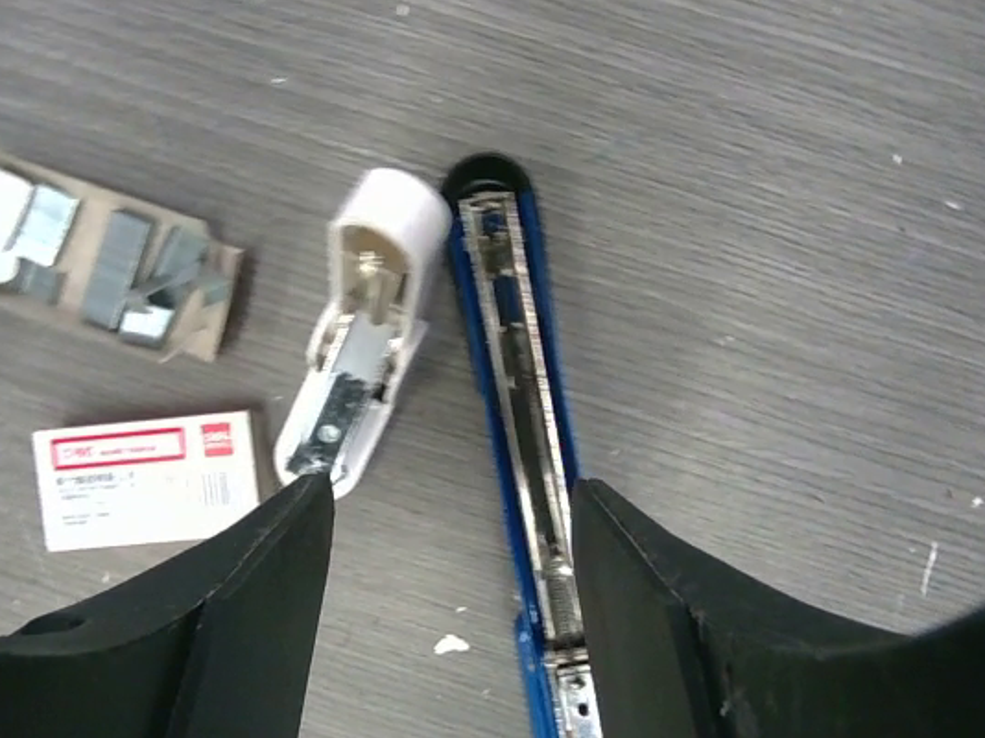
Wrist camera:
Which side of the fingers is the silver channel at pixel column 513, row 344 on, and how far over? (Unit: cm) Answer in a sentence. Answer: The left-right offset of the silver channel at pixel column 513, row 344 with respect to the end effector is 1.7 centimeters right.
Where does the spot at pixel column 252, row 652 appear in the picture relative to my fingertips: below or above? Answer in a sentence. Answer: The spot at pixel column 252, row 652 appears below the fingertips in the picture.
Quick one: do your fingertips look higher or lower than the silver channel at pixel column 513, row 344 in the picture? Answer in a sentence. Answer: The fingertips are lower in the picture.
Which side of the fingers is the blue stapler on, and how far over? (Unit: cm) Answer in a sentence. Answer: The left-right offset of the blue stapler with respect to the end effector is 1.2 centimeters right.
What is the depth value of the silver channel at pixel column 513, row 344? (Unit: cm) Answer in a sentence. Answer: The distance from the camera to the silver channel at pixel column 513, row 344 is 19.7 centimeters.
